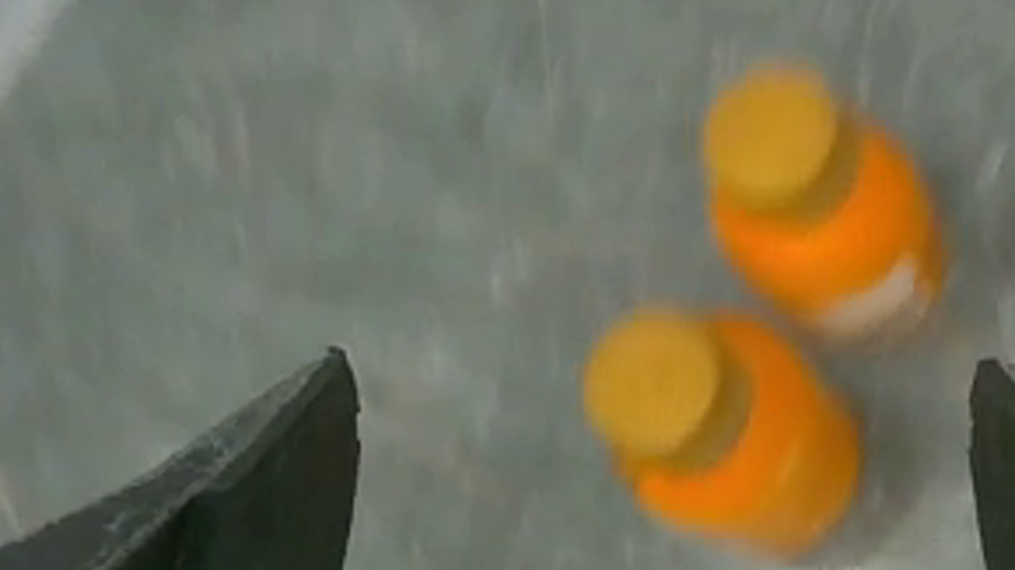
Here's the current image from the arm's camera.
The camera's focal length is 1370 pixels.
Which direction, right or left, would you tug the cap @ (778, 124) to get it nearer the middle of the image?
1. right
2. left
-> 2.
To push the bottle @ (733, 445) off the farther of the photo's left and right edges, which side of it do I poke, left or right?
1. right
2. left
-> 1.
